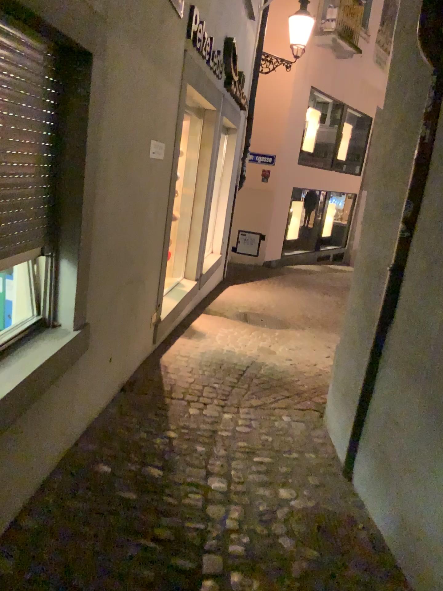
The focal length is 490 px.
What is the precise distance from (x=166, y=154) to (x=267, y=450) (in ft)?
6.79

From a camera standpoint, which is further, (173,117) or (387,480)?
(173,117)

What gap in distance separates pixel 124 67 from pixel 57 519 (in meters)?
1.99

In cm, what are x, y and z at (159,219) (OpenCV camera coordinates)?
(-44, -50, 352)

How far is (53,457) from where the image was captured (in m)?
2.19

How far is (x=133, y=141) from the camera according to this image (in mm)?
2646

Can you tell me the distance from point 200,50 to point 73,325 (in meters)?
2.85

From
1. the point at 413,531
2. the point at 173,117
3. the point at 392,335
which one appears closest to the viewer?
the point at 413,531

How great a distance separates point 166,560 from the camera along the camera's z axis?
5.99 feet

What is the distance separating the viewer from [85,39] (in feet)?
6.00

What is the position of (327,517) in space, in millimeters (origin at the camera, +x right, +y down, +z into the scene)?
(483, 1028, 2205)

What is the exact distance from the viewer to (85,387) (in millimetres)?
2473

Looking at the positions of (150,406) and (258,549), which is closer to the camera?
(258,549)

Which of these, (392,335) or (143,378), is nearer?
(392,335)

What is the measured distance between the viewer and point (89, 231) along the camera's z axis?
86.0 inches

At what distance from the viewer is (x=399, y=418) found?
2086 mm

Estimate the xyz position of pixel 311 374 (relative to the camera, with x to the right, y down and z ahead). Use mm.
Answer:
(775, 725, 4172)

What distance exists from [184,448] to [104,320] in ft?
2.70

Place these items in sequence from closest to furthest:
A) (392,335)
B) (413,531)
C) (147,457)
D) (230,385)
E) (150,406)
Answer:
(413,531) → (392,335) → (147,457) → (150,406) → (230,385)

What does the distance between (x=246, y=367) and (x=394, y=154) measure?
2.26m

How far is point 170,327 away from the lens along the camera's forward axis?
186 inches

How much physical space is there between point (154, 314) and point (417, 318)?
7.37 feet

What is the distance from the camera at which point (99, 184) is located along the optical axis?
2.26 meters
